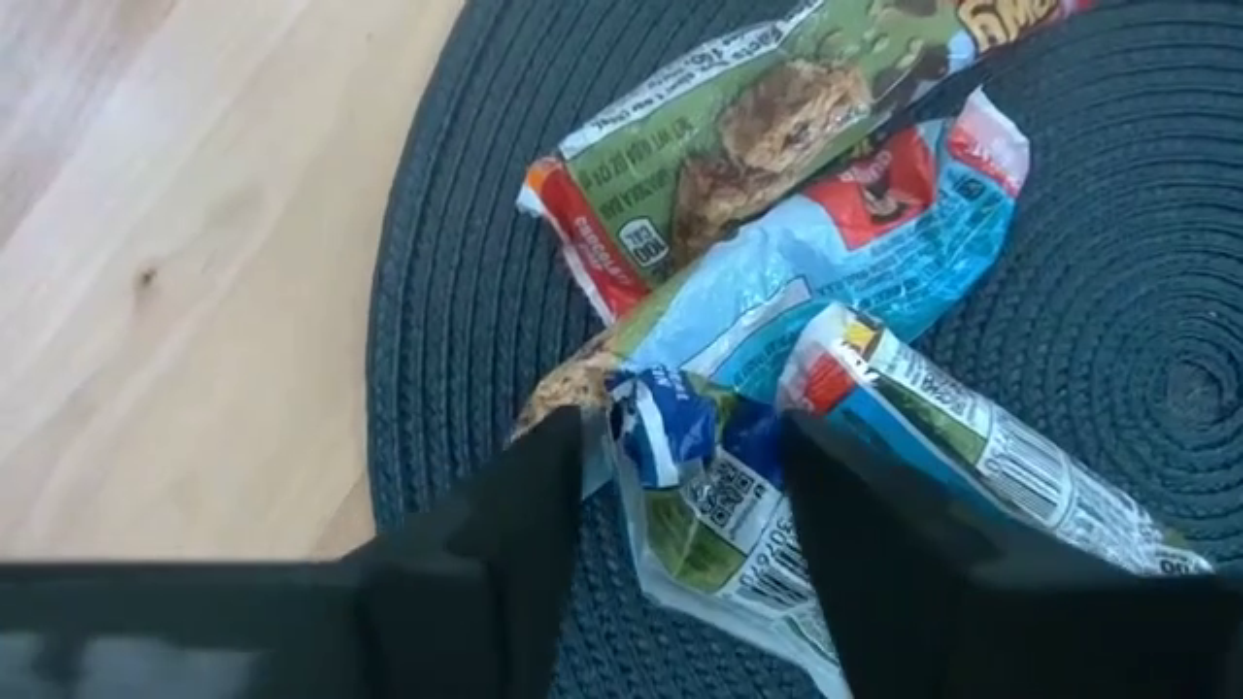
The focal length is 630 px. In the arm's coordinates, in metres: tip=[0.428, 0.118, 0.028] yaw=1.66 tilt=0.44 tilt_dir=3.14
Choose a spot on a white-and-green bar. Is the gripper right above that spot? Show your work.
White-and-green bar: pixel (913, 428)
Going straight down, the gripper lands at: (679, 452)
Offset right in the picture ≈ 0.043 m
Offset up in the picture ≈ 0.004 m
Picture right, in the arm's axes = (cos(yaw), sin(yaw)) = (cos(1.66), sin(1.66)) = (-0.089, 0.996)
Picture up, in the arm's axes = (-sin(yaw), cos(yaw)) = (-0.996, -0.089)
Move = offset right × picture right + offset up × picture up = 0.043 × (-0.089, 0.996) + 0.004 × (-0.996, -0.089) = (-0.008, 0.042) m
Target = tip + move = (0.428, 0.118) + (-0.008, 0.042) = (0.420, 0.160) m
Distance to move = √((-0.008)² + 0.042²) = 0.043 m
Lined up (within 0.02 m)? 0.043 ≥ 0.02, so no
